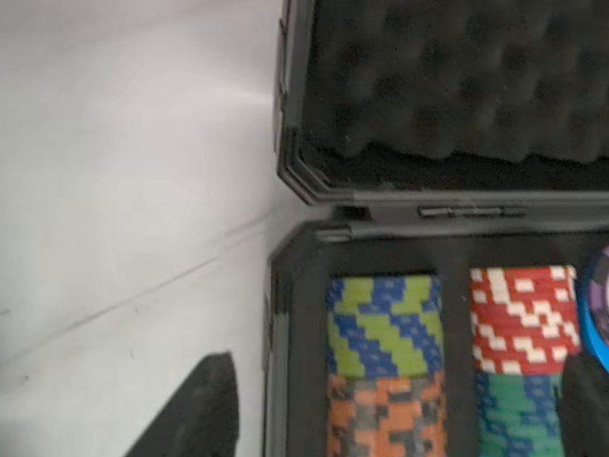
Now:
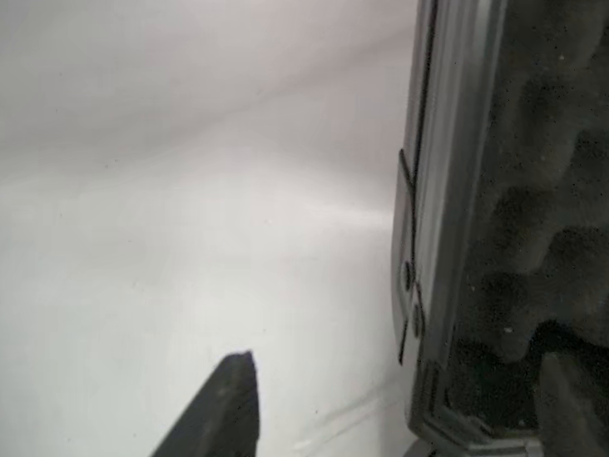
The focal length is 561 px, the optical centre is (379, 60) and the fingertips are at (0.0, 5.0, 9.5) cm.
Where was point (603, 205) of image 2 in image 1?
[405, 51]
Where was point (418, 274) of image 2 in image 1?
[285, 89]
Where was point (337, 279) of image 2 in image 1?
[235, 140]
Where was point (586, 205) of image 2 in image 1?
[394, 51]
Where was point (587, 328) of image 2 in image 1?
[399, 141]
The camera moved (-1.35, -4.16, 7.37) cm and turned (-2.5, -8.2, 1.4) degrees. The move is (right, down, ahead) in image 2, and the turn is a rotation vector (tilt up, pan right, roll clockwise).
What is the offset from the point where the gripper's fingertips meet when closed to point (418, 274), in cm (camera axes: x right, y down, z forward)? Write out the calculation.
Match in image 1: (285, 89)
Lens distortion: small
Corrected for the turn = (285, 89) rotated by (2.5, 8.2, -1.4) degrees = (367, 66)
Shift in y = 66 - 274 = -208 px
Pixels from centre = 66 - 60 = 6 px
Depth = (focal length * move down - pixels from centre * move ahead) / shift = (561 * (-4.16) - 6 * 7.37) / (-208) = (-2333.76 - 44.22) / (-208) = -2377.98 / (-208) = 11.4 cm
Right of the camera ~ 0.8 cm
Down from the camera ~ 4.1 cm
Offset = (right, down, depth) - fingertips = (0.8, 4.1, 11.4) - (0.0, 5.0, 9.5) = (0.8, -0.9, 1.9) cm
Between the fingers? no
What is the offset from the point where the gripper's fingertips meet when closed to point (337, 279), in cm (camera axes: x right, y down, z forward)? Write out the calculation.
Match in image 1: (235, 140)
Lens distortion: small
Corrected for the turn = (235, 140) rotated by (2.5, 8.2, -1.4) degrees = (320, 116)
Shift in y = 116 - 279 = -163 px
Pixels from centre = 116 - 60 = 56 px
Depth = (focal length * move down - pixels from centre * move ahead) / shift = (561 * (-4.16) - 56 * 7.37) / (-163) = (-2333.76 - 412.72) / (-163) = -2746.48 / (-163) = 16.8 cm
Right of the camera ~ -1.3 cm
Down from the camera ~ 6.2 cm
Offset = (right, down, depth) - fingertips = (-1.3, 6.2, 16.8) - (0.0, 5.0, 9.5) = (-1.3, 1.2, 7.3) cm
Between the fingers? no
